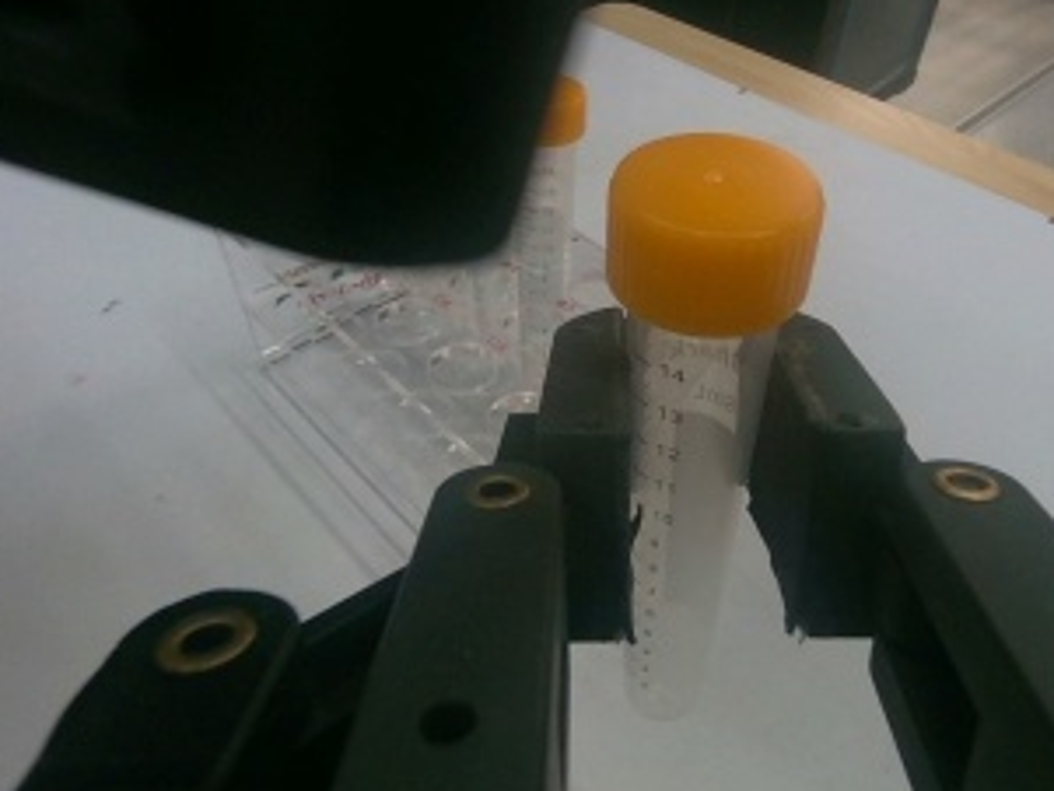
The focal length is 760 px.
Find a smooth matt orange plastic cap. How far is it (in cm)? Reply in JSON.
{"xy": [712, 194], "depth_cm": 6.3}
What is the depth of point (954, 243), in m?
0.377
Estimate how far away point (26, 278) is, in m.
0.306
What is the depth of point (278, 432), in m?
0.262
